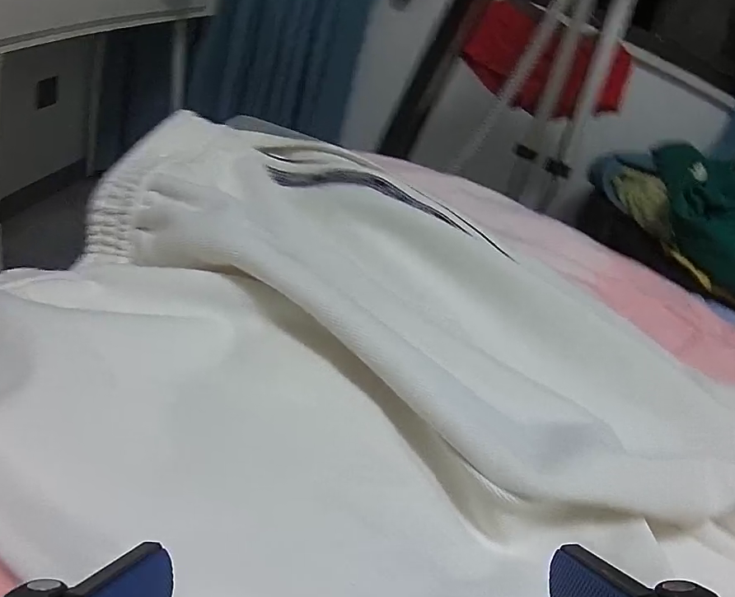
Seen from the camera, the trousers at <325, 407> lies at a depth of 275mm.
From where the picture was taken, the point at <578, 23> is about 1196mm away.
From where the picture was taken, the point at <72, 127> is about 1862mm away.
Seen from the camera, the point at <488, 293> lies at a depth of 415mm.
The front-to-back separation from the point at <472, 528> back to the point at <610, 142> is 1462mm.
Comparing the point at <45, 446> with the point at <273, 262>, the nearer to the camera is the point at <45, 446>.
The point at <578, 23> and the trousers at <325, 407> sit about 1235mm from each other.
